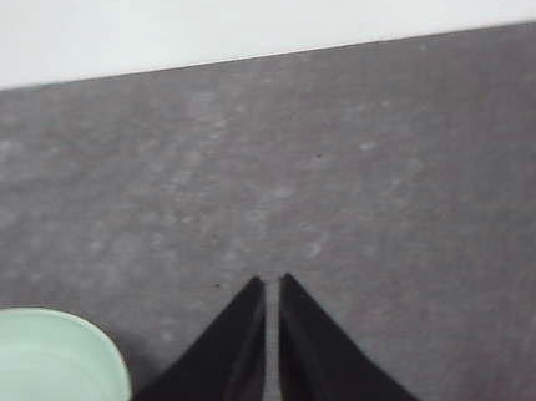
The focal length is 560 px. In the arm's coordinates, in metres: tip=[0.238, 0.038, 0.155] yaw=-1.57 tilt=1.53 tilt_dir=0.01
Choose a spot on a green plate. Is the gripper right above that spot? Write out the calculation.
Green plate: pixel (8, 376)
Where the gripper would land: below the image
Error right in the image ≈ -0.180 m
Error up in the image ≈ 0.139 m
Image right, in the arm's axes = (cos(yaw), sin(yaw)) = (cos(-1.57), sin(-1.57)) = (0.001, -1.000)
Image up, in the arm's axes = (-sin(yaw), cos(yaw)) = (1.000, 0.001)
Move = error right × image right + error up × image up = -0.180 × (0.001, -1.000) + 0.139 × (1.000, 0.001) = (0.139, 0.180) m
Goal = tip + move = (0.238, 0.038) + (0.139, 0.180) = (0.377, 0.218) m
Length of the move = √(0.139² + 0.180²) = 0.227 m
Lined up (within 0.02 m)? 0.227 ≥ 0.02, so no
